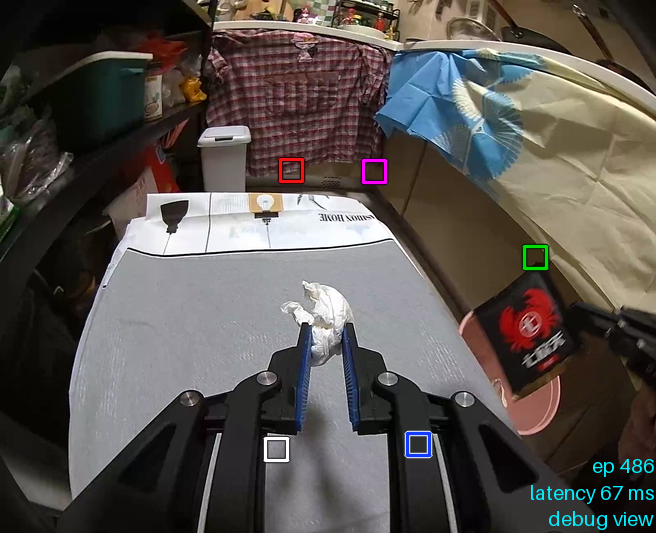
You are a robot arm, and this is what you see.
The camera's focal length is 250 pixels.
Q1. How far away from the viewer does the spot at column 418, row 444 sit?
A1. 5.0 cm

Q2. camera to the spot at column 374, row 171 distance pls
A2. 119.7 cm

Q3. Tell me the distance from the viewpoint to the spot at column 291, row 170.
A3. 110.6 cm

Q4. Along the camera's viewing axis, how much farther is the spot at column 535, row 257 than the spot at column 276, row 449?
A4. 26.6 cm

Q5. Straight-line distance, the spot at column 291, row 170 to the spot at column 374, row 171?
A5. 41.4 cm

